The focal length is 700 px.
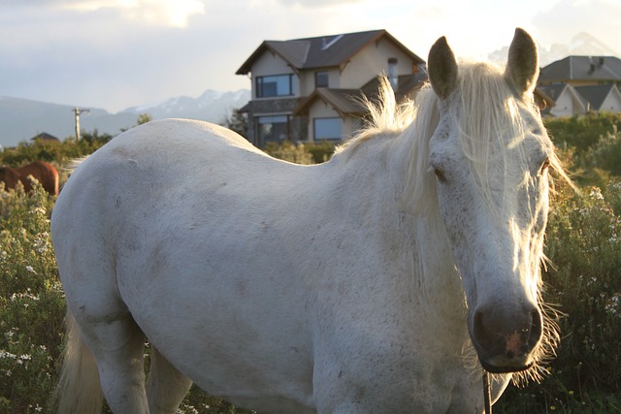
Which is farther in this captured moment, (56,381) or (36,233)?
(36,233)

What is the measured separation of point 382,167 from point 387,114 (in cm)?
33

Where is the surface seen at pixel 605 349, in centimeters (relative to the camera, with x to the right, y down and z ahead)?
(178, 86, 425)

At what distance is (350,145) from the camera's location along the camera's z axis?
295 centimetres

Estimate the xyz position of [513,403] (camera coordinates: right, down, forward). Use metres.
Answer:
(1.24, 1.20, 4.28)

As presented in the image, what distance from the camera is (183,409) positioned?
4.45m

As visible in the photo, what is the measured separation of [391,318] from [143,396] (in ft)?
5.86

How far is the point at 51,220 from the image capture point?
12.7ft

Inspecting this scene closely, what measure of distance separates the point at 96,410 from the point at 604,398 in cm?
289

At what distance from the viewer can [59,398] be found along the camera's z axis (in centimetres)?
399

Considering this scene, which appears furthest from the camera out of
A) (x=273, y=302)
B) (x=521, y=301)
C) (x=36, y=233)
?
(x=36, y=233)

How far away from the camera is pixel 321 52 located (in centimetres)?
4469

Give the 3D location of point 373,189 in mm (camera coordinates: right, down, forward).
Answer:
(241, -67, 2713)

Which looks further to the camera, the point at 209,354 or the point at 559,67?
the point at 559,67

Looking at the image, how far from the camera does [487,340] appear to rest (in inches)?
78.9

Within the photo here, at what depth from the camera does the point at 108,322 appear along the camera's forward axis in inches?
142

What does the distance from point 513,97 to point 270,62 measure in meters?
44.3

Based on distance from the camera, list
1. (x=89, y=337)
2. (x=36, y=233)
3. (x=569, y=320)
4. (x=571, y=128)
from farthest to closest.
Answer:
1. (x=571, y=128)
2. (x=36, y=233)
3. (x=569, y=320)
4. (x=89, y=337)

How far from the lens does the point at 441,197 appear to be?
2.27 m

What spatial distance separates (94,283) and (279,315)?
127 cm

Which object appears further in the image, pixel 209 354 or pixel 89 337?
pixel 89 337

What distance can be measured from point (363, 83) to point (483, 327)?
4251 cm

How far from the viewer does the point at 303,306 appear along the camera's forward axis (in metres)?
2.70
